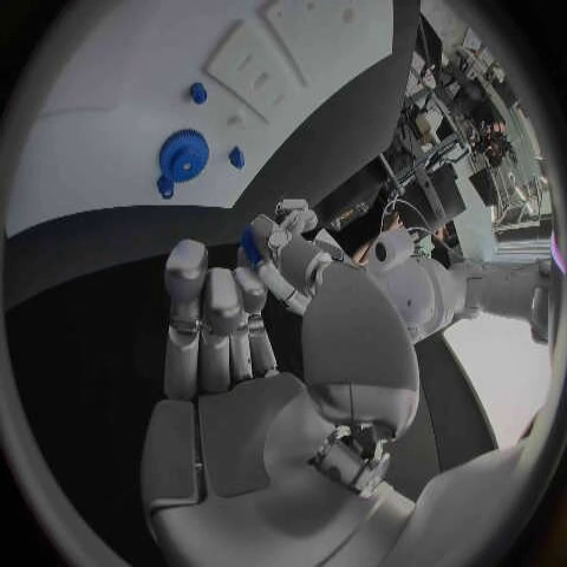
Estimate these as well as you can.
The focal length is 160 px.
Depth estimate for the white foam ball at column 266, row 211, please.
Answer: There isn't a white foam ball in this view.
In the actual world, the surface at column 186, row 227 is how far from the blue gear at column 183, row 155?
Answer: approximately 18.0 cm
